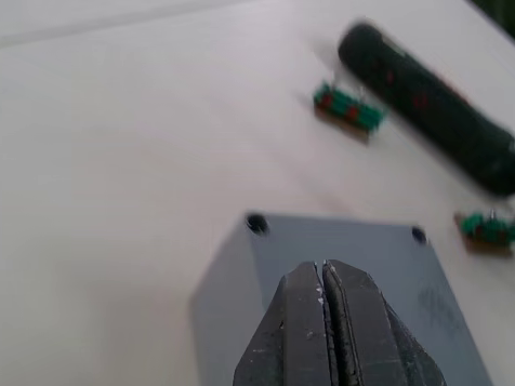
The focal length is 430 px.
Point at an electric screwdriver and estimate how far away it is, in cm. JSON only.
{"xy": [499, 161], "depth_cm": 30.1}
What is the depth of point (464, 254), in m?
0.271
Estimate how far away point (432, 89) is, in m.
0.302
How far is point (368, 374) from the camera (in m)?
0.060
